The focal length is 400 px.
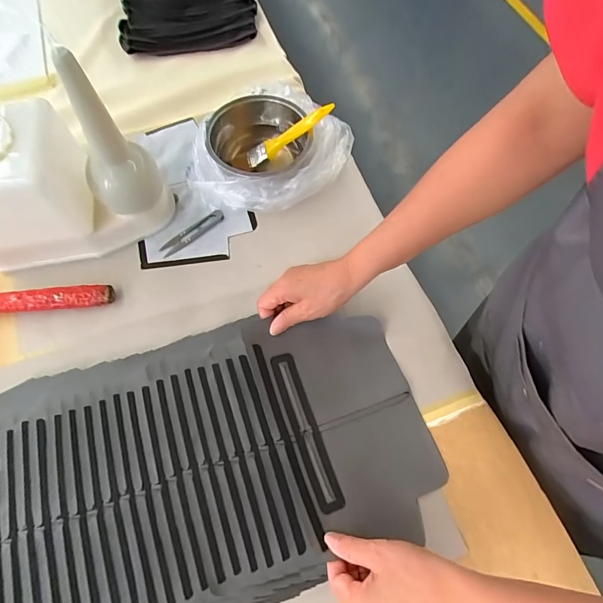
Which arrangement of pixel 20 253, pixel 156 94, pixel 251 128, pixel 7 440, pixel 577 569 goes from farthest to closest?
pixel 156 94 > pixel 251 128 > pixel 20 253 > pixel 7 440 > pixel 577 569

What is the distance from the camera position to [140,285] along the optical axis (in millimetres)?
544

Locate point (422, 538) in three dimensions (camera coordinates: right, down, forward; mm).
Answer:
(124, 244, 413)

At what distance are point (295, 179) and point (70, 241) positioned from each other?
1.005 ft

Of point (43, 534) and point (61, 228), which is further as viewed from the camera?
point (61, 228)

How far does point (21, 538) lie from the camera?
0.416 metres

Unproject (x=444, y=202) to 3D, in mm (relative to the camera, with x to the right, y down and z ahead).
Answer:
(139, -97, 390)

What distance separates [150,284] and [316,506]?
1.143 feet

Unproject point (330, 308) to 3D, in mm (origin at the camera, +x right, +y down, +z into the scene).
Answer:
(33, 8, 454)

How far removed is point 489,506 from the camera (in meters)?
0.431

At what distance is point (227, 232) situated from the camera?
57.9 cm

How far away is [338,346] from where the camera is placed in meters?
0.498

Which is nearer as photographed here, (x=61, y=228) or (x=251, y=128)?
(x=61, y=228)

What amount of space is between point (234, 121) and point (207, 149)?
89mm

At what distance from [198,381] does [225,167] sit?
0.935 feet

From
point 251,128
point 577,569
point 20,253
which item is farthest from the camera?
point 251,128

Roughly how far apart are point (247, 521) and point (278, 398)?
131mm

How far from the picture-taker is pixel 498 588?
0.966ft

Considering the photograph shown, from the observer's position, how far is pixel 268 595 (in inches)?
15.76

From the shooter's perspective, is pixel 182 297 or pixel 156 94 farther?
pixel 156 94

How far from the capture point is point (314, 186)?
0.567 m

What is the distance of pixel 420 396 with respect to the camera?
1.579 ft

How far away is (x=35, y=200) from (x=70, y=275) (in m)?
0.124
